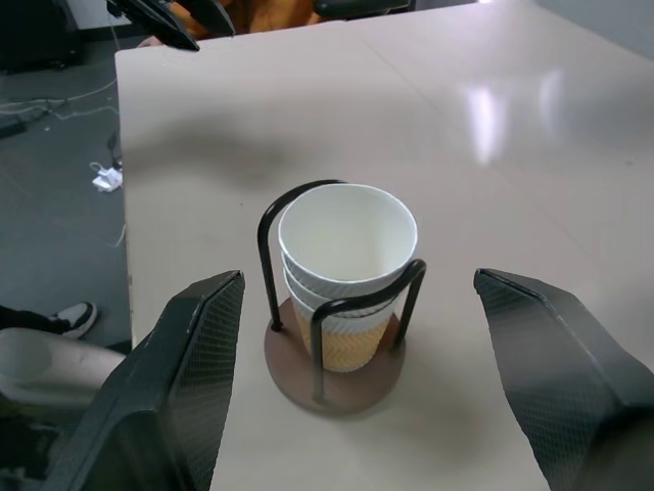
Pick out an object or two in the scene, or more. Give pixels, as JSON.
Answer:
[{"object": "paper cups", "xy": [344, 270]}]

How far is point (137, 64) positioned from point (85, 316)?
922 millimetres

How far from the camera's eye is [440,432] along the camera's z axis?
25.9 centimetres

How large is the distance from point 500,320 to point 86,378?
54.5 centimetres

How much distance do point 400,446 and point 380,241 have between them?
0.14 metres

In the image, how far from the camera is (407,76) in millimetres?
577

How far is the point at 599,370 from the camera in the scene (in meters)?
0.06

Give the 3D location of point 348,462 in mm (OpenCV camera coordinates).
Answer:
(17, 134, 249)

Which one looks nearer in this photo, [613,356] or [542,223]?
[613,356]

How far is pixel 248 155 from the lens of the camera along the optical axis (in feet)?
1.49

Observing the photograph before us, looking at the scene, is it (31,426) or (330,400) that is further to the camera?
(31,426)

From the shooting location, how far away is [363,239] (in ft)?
0.70

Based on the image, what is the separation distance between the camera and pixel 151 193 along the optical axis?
416mm

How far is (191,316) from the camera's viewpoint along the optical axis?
0.07 m

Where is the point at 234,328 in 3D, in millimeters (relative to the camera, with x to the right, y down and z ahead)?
(-21, 20, 96)

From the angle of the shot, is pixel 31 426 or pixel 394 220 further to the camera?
pixel 31 426

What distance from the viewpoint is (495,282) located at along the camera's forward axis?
3.71 inches

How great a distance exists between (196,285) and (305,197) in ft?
0.43
